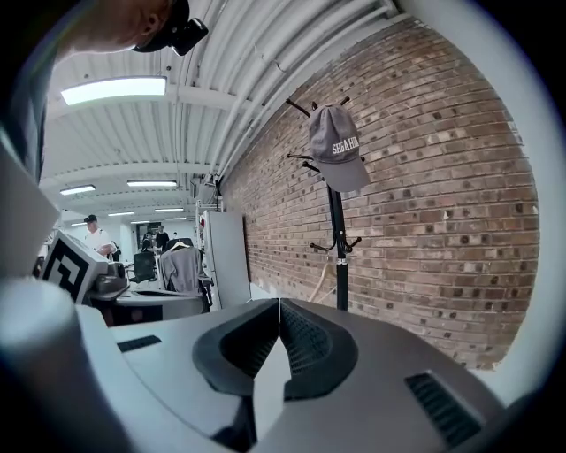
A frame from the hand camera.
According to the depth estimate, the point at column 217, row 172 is two hundred sixty-two centimetres from the camera.
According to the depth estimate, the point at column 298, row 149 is one hundred eleven centimetres from the camera.
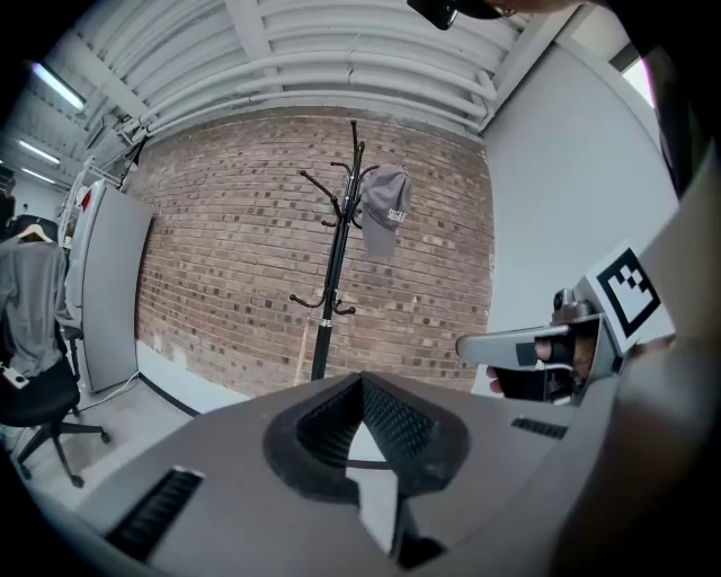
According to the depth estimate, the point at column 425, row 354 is ninety-six centimetres from the camera.
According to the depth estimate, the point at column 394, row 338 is ninety-five centimetres from the camera.
